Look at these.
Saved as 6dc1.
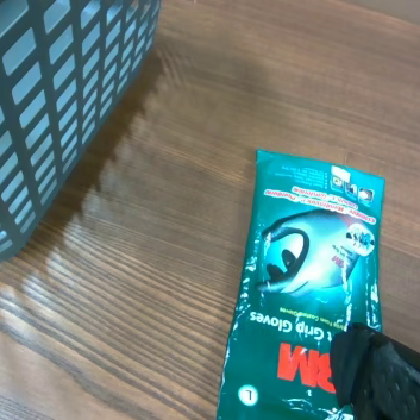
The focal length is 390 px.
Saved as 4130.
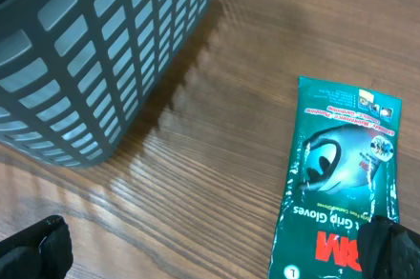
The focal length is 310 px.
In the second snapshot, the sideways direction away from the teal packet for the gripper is left.
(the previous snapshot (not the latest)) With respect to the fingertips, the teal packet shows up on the right side of the frame.
